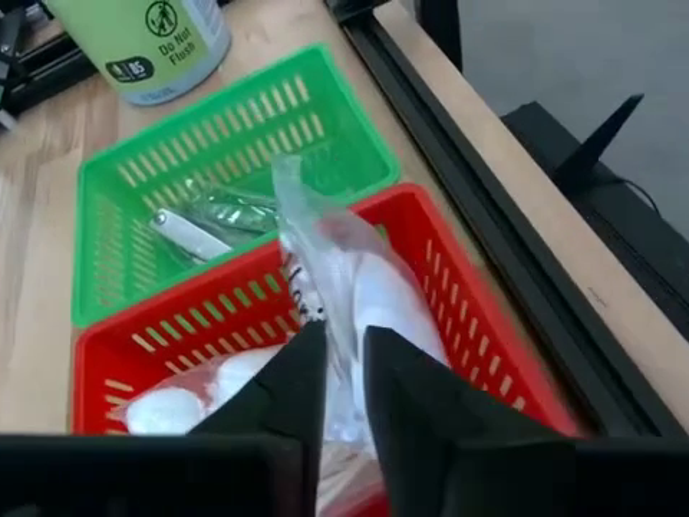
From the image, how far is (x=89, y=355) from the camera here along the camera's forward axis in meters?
0.178

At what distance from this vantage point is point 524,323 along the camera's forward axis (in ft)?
0.644

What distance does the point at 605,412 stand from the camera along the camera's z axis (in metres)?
0.160

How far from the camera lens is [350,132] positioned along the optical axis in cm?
22.8

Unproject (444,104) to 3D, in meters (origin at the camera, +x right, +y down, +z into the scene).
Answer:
(0.056, -0.088, 0.272)

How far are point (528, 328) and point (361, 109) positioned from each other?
11.5 cm

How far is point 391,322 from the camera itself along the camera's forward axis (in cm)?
13.4

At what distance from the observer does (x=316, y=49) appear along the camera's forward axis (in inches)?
9.40

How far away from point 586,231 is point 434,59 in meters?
0.149

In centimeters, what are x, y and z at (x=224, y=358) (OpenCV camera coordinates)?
(-4.5, 3.7, 17.0)

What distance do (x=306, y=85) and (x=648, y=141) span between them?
1205 mm

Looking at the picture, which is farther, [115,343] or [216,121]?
[216,121]

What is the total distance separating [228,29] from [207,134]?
0.560 ft

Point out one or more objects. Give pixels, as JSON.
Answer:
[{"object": "white crinkly packet", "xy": [376, 295]}]

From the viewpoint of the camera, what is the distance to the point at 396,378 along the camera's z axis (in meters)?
0.079

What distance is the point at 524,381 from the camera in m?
0.131

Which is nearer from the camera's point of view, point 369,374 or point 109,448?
point 109,448
